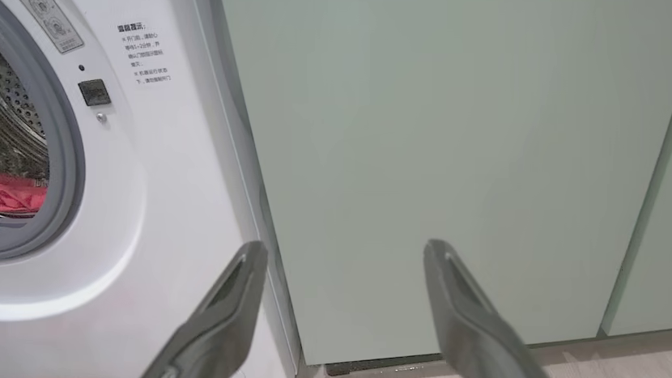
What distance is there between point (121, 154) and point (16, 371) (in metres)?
0.413

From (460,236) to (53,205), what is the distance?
18.15 inches

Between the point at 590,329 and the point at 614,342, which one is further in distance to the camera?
the point at 614,342

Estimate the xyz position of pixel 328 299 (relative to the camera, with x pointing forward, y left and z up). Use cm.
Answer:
(50.4, 0.9, -14.5)

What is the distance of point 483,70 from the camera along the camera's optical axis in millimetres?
373

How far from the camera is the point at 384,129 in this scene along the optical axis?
39.8cm

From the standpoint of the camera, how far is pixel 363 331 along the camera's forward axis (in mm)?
532

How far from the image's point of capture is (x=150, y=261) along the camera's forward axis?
1.484 ft

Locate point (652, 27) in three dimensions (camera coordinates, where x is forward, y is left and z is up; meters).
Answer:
(0.358, -0.288, 0.148)

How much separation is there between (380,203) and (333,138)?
9.1cm

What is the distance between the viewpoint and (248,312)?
0.087m

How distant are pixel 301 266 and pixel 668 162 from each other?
0.428 meters

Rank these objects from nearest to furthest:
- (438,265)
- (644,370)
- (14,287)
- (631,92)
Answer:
(438,265), (631,92), (14,287), (644,370)

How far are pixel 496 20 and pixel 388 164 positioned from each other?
16.1cm

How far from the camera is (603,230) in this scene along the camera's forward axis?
0.461 m

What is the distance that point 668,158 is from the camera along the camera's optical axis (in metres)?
0.418

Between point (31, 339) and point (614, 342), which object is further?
point (614, 342)

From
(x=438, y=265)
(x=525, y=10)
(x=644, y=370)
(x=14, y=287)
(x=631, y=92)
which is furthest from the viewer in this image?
(x=644, y=370)

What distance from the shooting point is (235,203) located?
0.422 meters

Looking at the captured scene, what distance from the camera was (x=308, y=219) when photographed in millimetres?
445

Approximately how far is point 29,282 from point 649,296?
82.2cm

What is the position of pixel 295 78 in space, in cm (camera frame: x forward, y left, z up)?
(37.3, 3.7, 10.1)

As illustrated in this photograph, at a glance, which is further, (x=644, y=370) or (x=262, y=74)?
(x=644, y=370)
